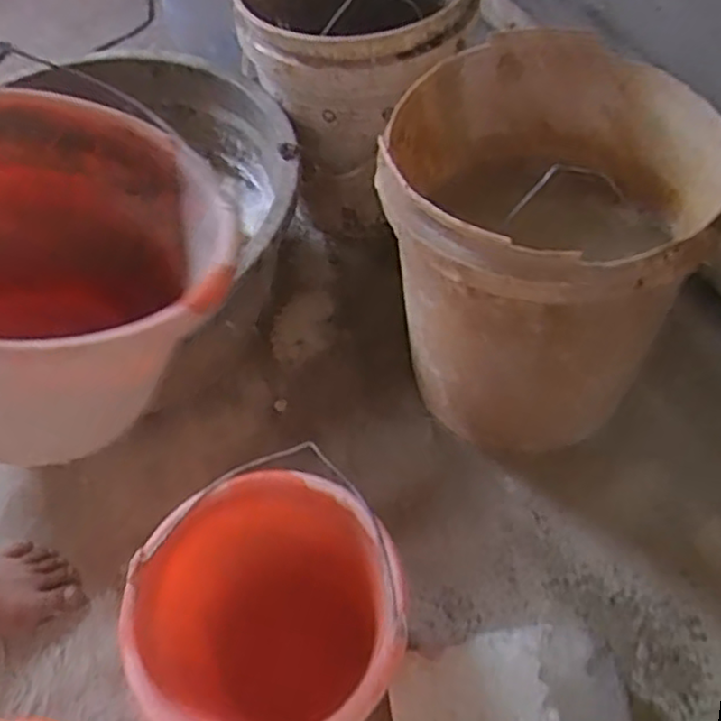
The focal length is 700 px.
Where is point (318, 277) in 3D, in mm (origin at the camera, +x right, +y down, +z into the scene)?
(-57, -114, 956)

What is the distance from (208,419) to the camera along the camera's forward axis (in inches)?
33.78

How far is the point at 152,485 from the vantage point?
0.817 m

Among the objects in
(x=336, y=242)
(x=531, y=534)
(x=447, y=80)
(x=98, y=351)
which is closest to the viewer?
(x=98, y=351)

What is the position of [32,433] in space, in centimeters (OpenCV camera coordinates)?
(-18.8, 4.2, 40.1)

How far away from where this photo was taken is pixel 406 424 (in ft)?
2.653

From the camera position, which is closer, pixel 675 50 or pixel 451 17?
pixel 451 17

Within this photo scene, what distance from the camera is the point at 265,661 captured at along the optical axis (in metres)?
0.642

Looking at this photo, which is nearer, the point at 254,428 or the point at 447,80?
the point at 447,80

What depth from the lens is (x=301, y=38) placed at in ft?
2.356

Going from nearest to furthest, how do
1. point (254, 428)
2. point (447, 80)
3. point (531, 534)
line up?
point (447, 80), point (531, 534), point (254, 428)

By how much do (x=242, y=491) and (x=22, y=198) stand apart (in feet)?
1.008

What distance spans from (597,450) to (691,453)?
92mm

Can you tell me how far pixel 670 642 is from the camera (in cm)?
64.9

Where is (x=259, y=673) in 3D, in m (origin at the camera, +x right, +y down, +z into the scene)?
(-0.093, 0.288, 0.639)

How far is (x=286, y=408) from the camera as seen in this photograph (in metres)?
0.845

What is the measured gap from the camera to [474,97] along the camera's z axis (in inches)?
26.43

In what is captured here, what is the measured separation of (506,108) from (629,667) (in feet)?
1.764

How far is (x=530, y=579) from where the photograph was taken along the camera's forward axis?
2.307 feet

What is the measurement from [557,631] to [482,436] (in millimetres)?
238

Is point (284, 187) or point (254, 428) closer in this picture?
point (284, 187)

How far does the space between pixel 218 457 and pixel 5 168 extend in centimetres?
44.6

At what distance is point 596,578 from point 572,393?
19.3 centimetres
